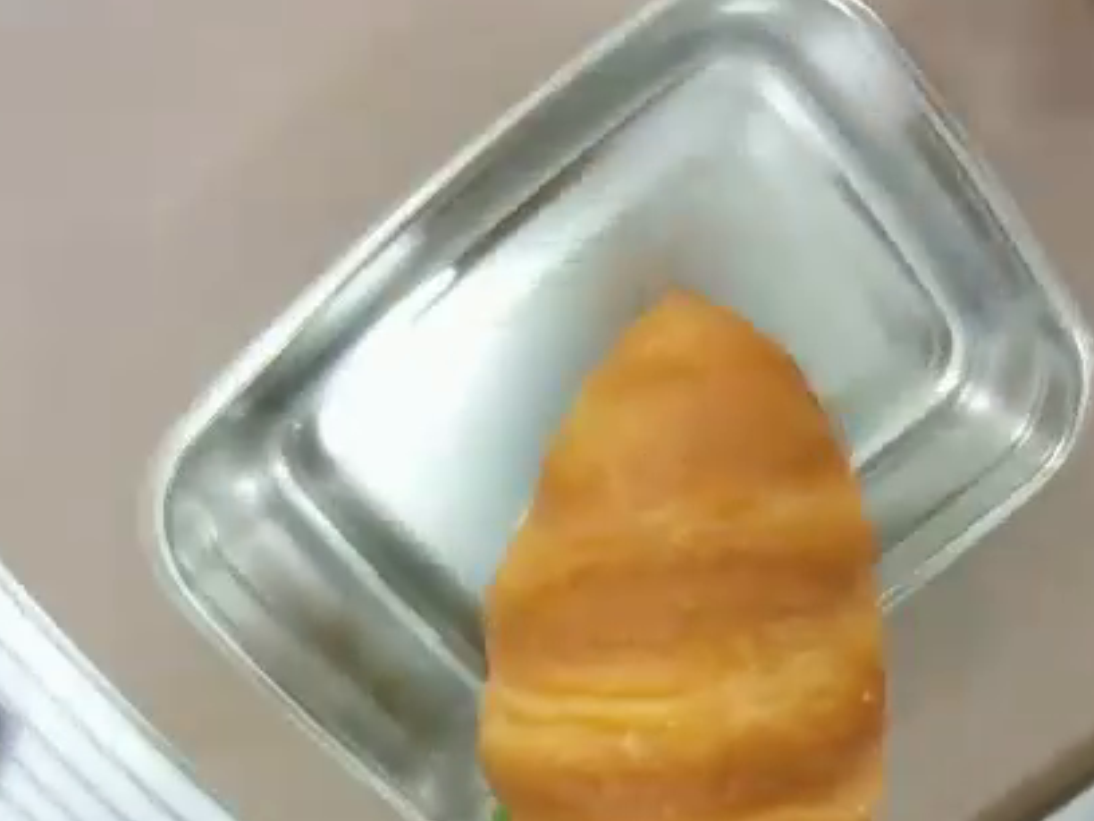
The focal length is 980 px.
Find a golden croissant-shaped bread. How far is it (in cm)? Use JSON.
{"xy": [682, 621], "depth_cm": 9.8}
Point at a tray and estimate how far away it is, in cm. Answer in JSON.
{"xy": [749, 148], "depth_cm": 21.6}
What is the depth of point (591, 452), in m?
0.104
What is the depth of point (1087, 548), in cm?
26.5
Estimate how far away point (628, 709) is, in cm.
9.8
